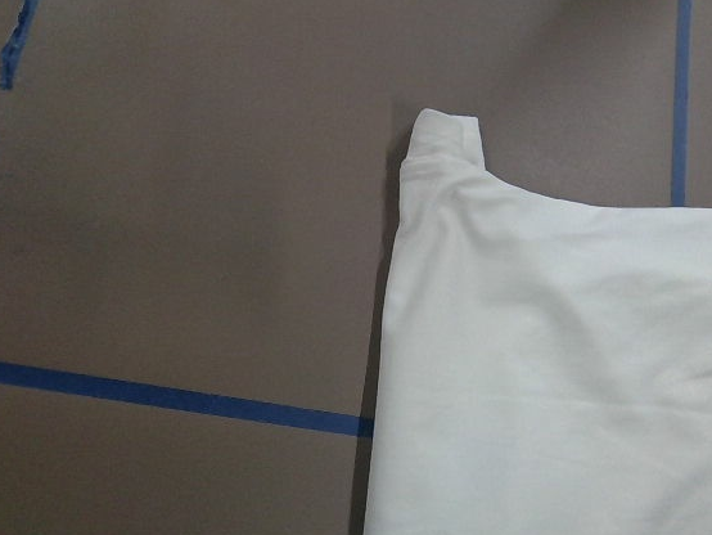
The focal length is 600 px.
Does pixel (x=697, y=116) appear deeper in the image than pixel (x=350, y=282)? Answer yes or no.

Yes

Checking: how far is pixel (x=683, y=441) from my camera right now (cm)?

33.0 cm

As seen in the photo, which lies farther from the camera: pixel (x=246, y=35) or pixel (x=228, y=418)?

Pixel (x=246, y=35)

How far are pixel (x=97, y=1) and pixel (x=602, y=62) from each other (cm)?

30.5 cm

Would you say pixel (x=602, y=62) sits under 20 cm away from the camera? Answer yes or no.

No

What's the z-distance of pixel (x=97, y=1) from the camera (cm)?

33.9 cm

